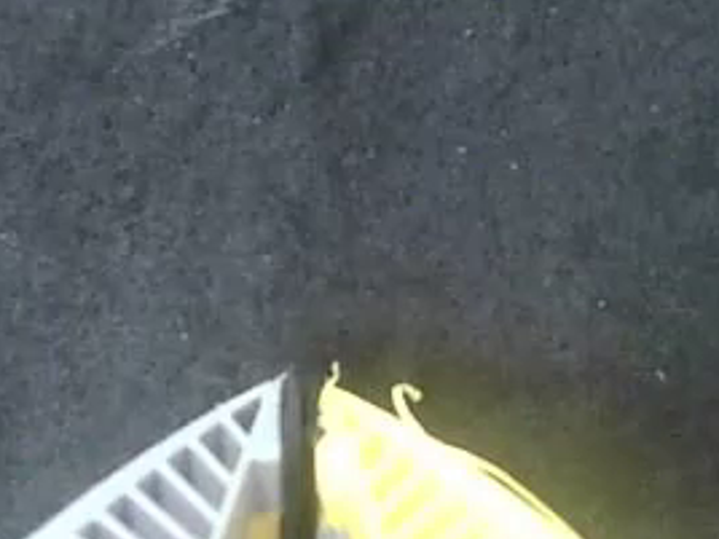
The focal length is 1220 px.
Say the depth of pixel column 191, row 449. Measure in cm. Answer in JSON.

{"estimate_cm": 11.3}

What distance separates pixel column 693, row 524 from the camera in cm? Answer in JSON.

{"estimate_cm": 13.6}

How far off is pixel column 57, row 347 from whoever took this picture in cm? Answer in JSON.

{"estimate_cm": 13.5}

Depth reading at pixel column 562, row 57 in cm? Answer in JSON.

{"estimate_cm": 13.9}

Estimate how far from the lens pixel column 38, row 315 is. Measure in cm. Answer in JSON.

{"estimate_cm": 13.5}

